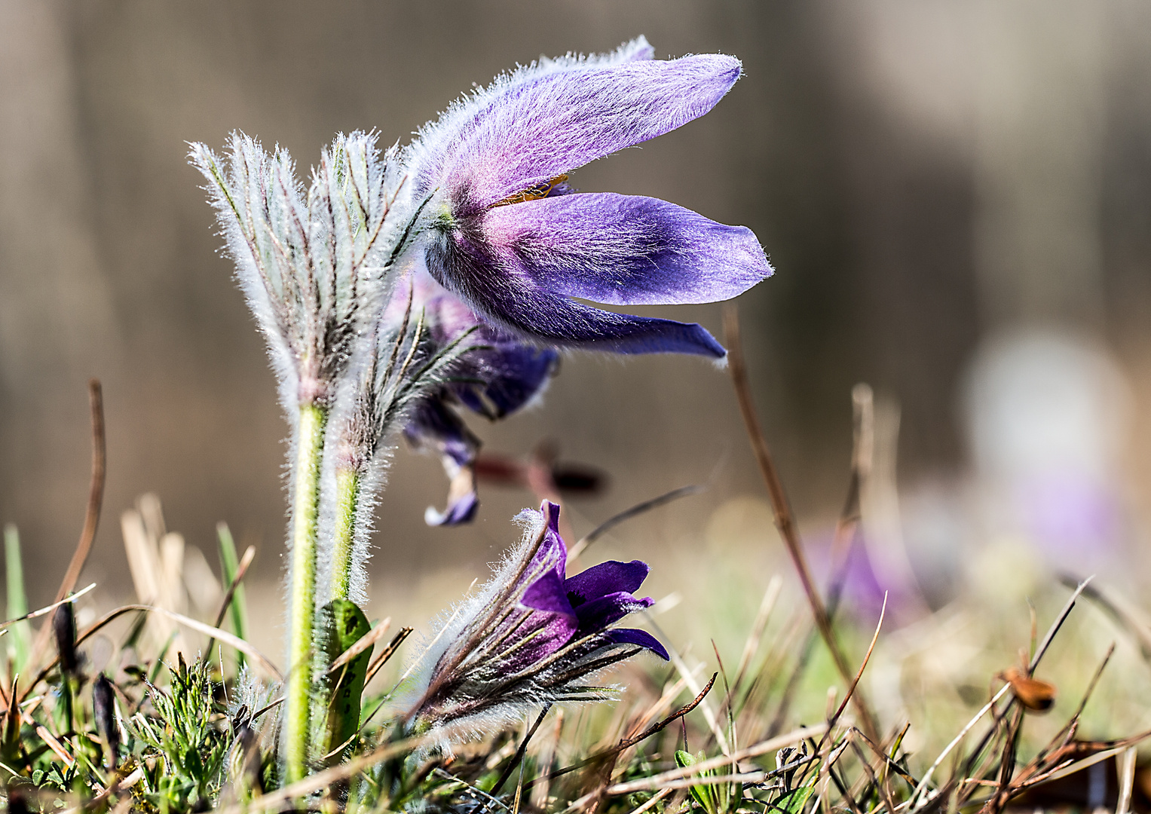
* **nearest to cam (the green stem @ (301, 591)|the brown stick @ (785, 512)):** the green stem
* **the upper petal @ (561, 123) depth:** 12.8 cm
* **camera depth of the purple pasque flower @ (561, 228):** 12.9 cm
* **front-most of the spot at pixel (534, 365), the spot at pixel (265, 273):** the spot at pixel (265, 273)
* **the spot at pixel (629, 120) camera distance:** 12.8 cm
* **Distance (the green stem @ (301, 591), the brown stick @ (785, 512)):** 6.9 cm
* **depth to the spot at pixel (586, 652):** 12.5 cm
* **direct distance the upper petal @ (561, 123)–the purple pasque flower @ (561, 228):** 1.1 cm
